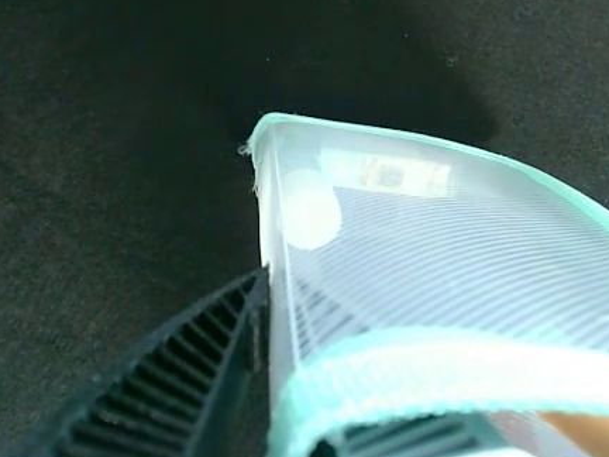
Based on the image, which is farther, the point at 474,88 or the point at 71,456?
the point at 474,88

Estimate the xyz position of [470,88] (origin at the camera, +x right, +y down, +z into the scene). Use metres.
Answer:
(0.061, -0.052, 0.233)

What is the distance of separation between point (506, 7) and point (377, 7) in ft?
0.158

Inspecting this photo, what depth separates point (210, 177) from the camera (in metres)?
0.230

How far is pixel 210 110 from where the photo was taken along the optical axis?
224mm

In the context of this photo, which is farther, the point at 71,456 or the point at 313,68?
the point at 313,68

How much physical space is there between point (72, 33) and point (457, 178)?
0.453 feet

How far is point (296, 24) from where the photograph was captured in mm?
219

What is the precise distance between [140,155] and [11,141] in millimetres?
42

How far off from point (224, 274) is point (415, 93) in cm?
9.7

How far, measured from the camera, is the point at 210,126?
225mm

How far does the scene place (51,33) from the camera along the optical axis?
8.30 inches

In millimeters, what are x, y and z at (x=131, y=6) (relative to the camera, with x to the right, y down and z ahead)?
(-58, -74, 212)

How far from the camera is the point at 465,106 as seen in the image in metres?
0.234

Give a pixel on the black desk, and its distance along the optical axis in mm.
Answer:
(52, 71), 214 mm

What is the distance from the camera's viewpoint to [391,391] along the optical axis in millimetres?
91

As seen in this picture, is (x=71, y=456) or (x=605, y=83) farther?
(x=605, y=83)

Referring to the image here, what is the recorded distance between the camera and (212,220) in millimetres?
234
